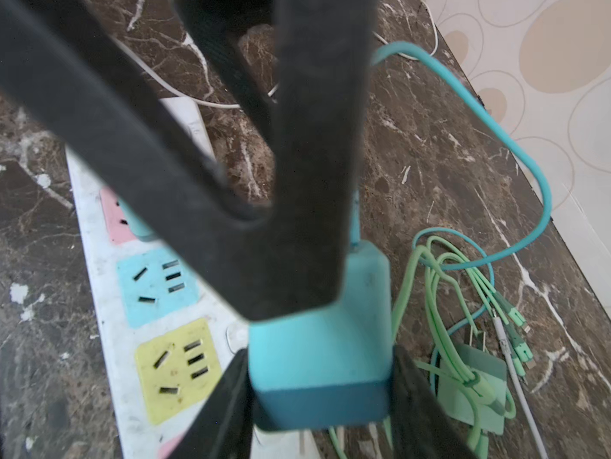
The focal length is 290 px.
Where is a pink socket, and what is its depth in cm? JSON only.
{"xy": [119, 231], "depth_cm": 15.6}
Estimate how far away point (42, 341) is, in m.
0.15
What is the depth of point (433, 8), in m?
0.50
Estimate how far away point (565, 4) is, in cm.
35.2
